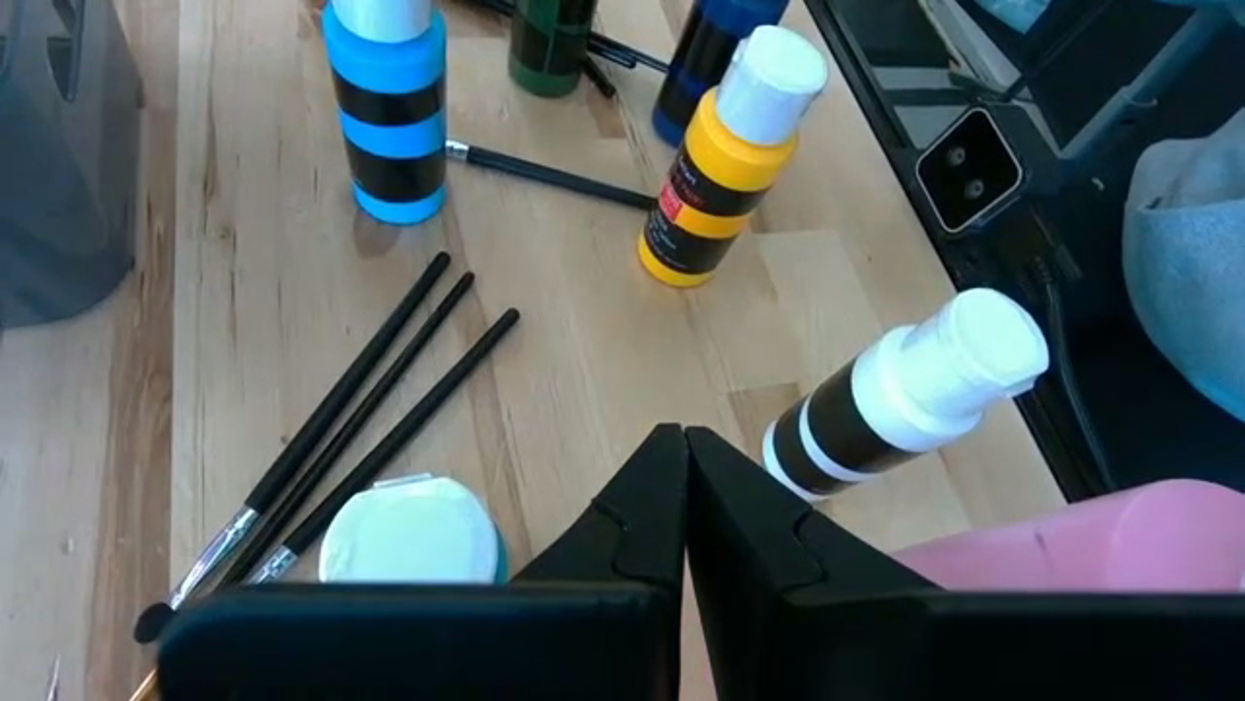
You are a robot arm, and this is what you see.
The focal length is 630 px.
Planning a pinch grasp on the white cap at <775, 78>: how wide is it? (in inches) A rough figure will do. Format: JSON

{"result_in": 1}

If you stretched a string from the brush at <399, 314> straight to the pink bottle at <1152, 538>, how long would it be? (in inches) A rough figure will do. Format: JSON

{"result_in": 8}

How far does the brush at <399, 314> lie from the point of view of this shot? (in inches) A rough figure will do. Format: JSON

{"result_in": 9}

